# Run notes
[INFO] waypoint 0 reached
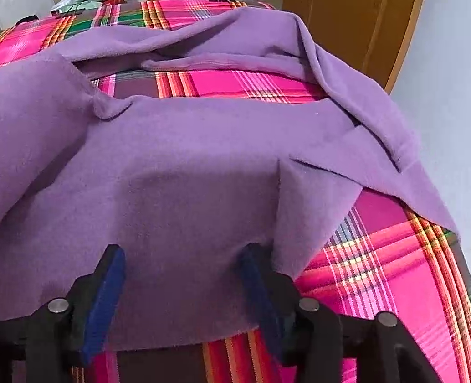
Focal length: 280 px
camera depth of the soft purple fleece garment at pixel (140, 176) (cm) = 14
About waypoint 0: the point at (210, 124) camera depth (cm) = 17
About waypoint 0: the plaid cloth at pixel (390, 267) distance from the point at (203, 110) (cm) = 15
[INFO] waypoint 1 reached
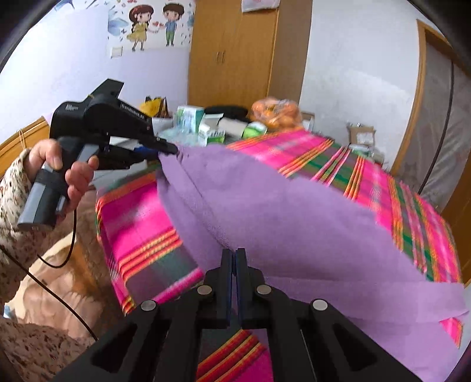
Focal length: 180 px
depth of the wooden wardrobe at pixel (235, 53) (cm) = 88
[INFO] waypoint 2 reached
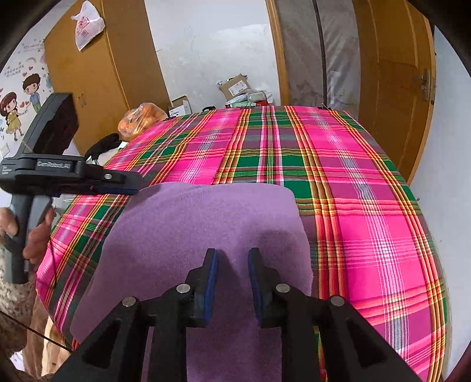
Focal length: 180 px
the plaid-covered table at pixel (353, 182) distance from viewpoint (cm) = 23
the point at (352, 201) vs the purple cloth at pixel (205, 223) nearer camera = purple cloth at pixel (205, 223)
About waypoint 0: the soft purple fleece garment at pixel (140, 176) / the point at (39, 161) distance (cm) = 6
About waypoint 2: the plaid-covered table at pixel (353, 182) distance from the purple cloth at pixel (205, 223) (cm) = 22
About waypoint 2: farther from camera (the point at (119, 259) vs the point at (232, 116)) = point at (232, 116)
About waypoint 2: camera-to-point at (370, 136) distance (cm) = 33
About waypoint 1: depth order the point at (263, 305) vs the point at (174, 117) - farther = point at (174, 117)
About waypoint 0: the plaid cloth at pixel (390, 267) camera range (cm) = 14
